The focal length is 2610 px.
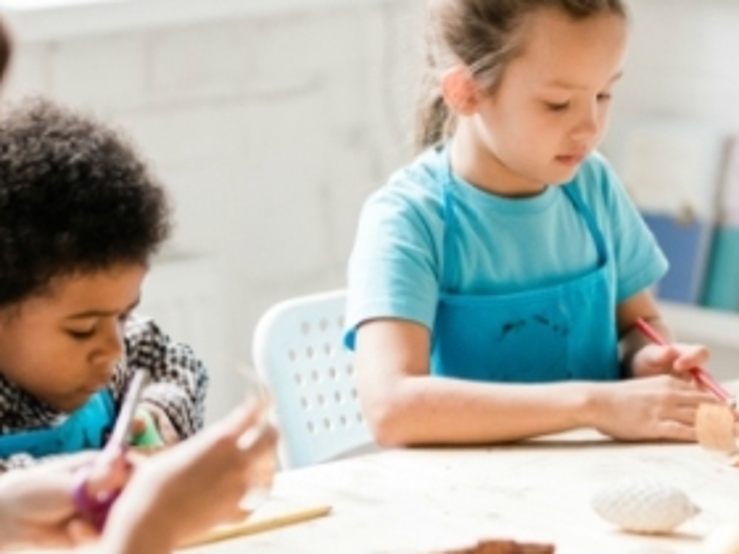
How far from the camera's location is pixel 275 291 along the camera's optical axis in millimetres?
4110

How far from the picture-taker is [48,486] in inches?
75.2

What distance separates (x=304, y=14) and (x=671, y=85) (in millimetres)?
751

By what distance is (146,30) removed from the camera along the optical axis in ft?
12.7

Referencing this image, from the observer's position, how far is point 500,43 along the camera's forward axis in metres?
2.64

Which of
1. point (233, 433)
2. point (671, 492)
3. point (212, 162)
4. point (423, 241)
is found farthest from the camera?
point (212, 162)

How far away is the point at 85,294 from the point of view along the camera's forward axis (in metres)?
2.32

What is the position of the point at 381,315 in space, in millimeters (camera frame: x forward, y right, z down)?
(2569, 12, 38)

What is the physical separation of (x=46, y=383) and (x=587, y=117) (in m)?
0.64

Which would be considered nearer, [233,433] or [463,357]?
[233,433]

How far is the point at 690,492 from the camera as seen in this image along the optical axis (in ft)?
7.23

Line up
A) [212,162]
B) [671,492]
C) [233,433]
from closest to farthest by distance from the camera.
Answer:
[233,433] → [671,492] → [212,162]

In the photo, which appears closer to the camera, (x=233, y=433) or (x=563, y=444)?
(x=233, y=433)

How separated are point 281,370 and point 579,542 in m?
0.83

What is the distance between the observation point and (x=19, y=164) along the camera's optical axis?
233 centimetres

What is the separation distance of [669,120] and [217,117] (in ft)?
2.91

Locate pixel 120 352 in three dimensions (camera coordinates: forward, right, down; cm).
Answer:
(236, -22, 7)

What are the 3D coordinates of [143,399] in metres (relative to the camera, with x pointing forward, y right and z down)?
(2.42, -0.21, 0.11)

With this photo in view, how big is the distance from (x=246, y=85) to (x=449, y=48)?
4.40 feet

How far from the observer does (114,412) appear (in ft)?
8.01

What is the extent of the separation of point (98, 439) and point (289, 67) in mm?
1720

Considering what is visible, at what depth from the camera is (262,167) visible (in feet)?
13.3

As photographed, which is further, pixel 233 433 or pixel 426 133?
pixel 426 133
